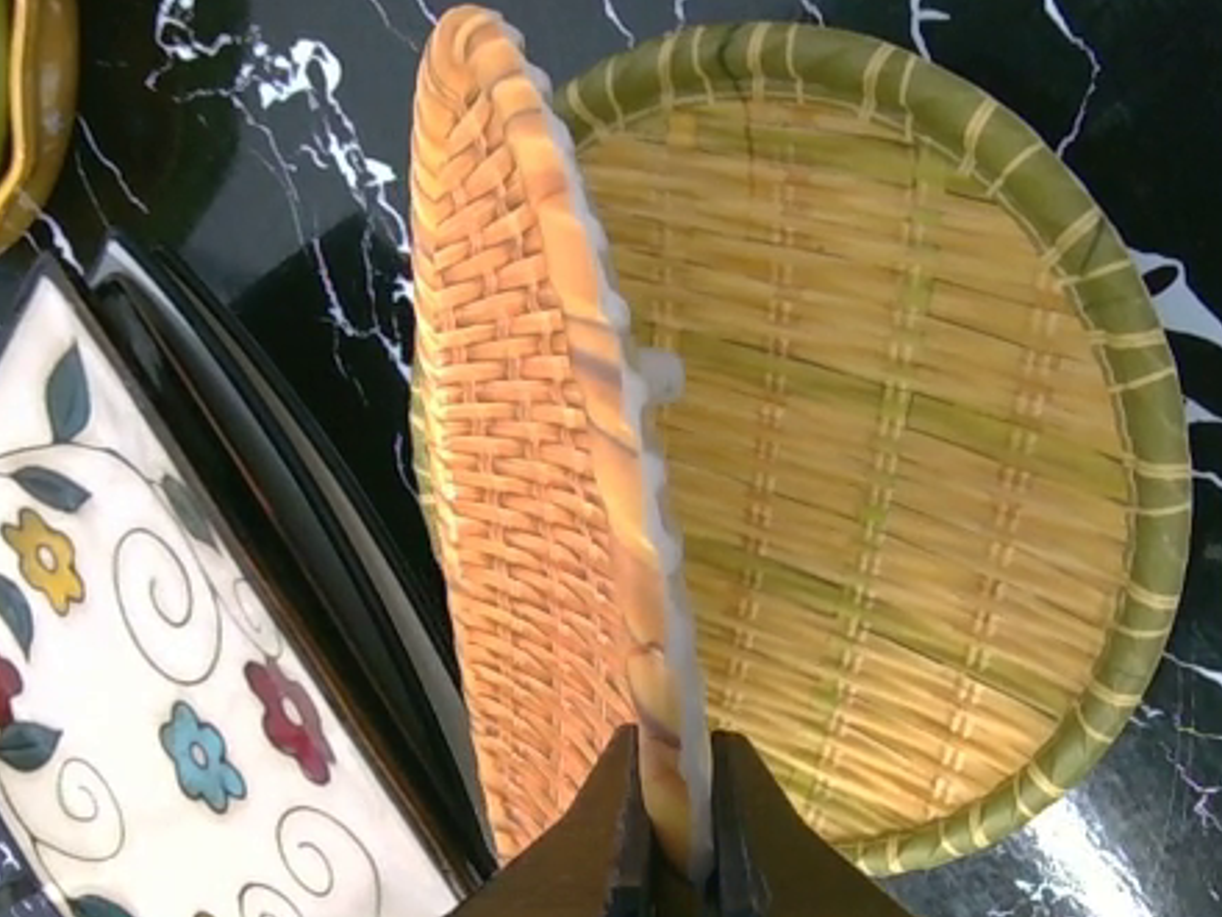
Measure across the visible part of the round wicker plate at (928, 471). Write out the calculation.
Real span: about 15.4 cm
Edge pixels: (813, 30), (1015, 827)
Span in the image = sqrt((1015 - 813)^2 + (827 - 30)^2) = 822 px
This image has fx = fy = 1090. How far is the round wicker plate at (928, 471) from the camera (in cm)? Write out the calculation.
Depth = focal length * real span / span in the image = 1090 * 15.4 / 822 = 20.4 cm
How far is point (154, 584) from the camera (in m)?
0.30
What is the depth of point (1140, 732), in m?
0.23
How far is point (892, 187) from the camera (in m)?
0.20
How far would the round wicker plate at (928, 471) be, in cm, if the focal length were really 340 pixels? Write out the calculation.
Depth = focal length * real span / span in the image = 340 * 15.4 / 822 = 6.4 cm
